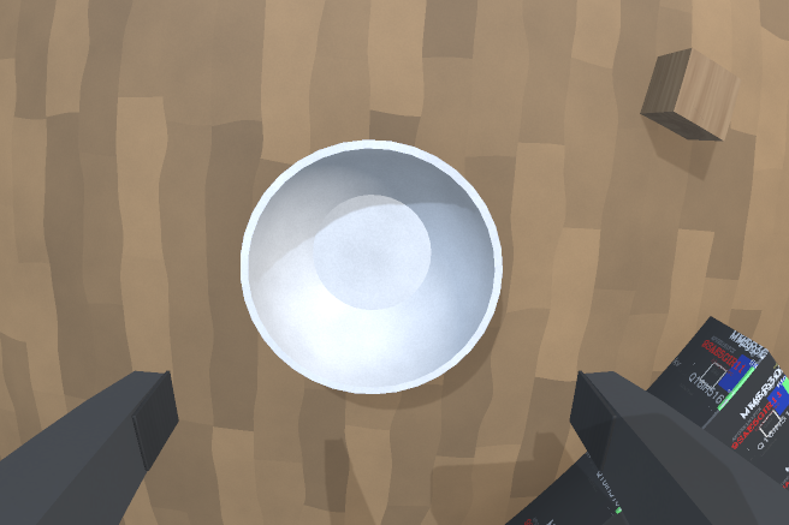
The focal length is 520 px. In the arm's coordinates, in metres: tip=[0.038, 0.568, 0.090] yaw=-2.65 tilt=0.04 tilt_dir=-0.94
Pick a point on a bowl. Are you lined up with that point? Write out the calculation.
Bowl: at (371, 267)
Going straight down, the gripper lands at: (375, 268)
Error right in the image ≈ -0.002 m
Error up in the image ≈ 0.000 m
Image right, in the arm's axes = (cos(yaw), sin(yaw)) = (cos(-2.65), sin(-2.65)) = (-0.882, -0.472)
Image up, in the arm's axes = (-sin(yaw), cos(yaw)) = (0.472, -0.882)
Move = error right · image right + error up · image up = -0.002 · (-0.882, -0.472) + 0.000 · (0.472, -0.882) = (0.002, 0.001) m
Goal = tip + move = (0.038, 0.568) + (0.002, 0.001) = (0.040, 0.569) m
Length of the move = √(0.002² + 0.001²) = 0.002 m
Lined up (within 0.02 m)? 0.002 < 0.02, so yes
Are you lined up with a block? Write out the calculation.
Block: at (692, 95)
Going straight down, the gripper lands at: (375, 268)
Error right in the image ≈ 0.132 m
Error up in the image ≈ 0.078 m
Image right, in the arm's axes = (cos(yaw), sin(yaw)) = (cos(-2.65), sin(-2.65)) = (-0.882, -0.472)
Image up, in the arm's axes = (-sin(yaw), cos(yaw)) = (0.472, -0.882)
Move = error right · image right + error up · image up = 0.132 · (-0.882, -0.472) + 0.078 · (0.472, -0.882) = (-0.080, -0.131) m
Goal = tip + move = (0.038, 0.568) + (-0.080, -0.131) = (-0.042, 0.437) m
Length of the move = √((-0.080)² + (-0.131)²) = 0.153 m
Lined up (within 0.02 m)? 0.153 ≥ 0.02, so no
